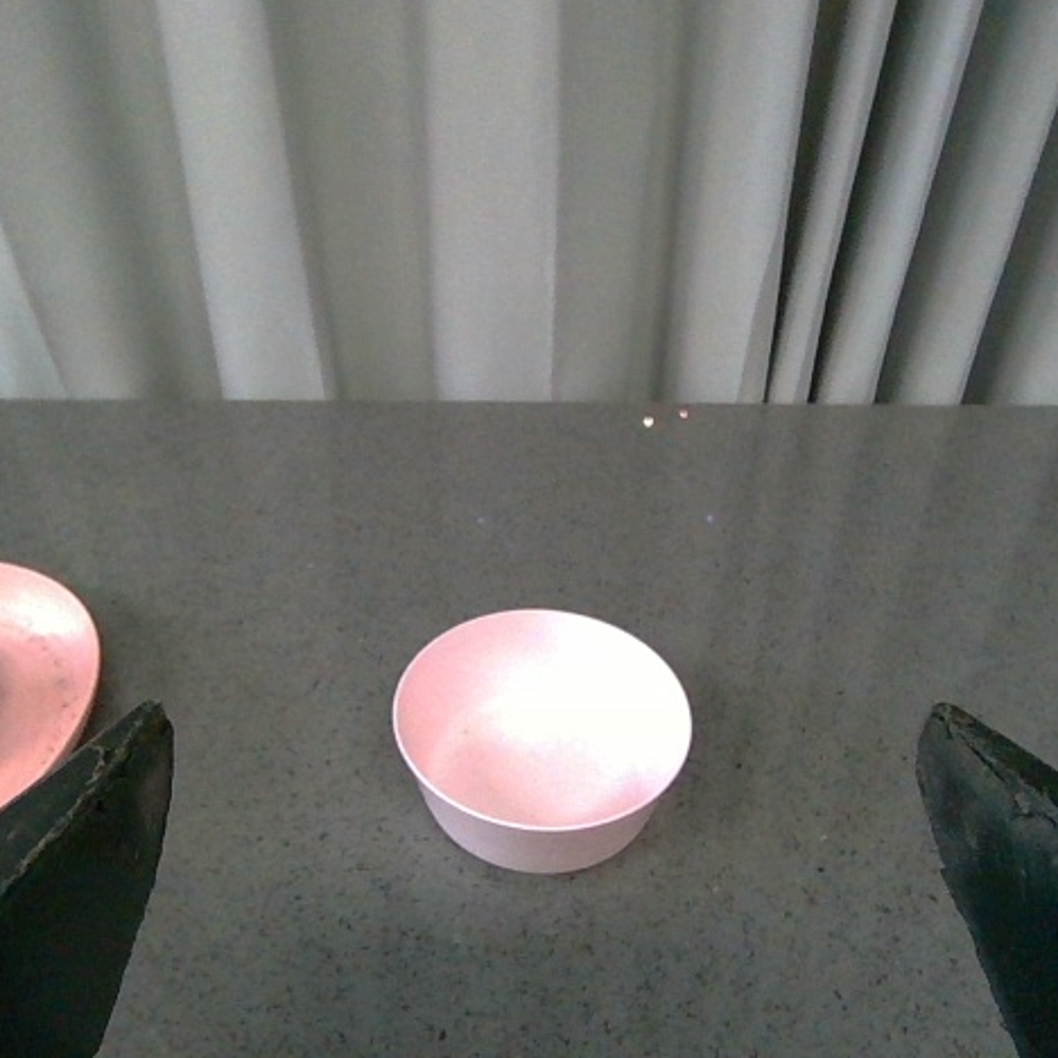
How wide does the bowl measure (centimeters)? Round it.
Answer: approx. 12 centimeters
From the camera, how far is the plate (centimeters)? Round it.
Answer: approx. 47 centimeters
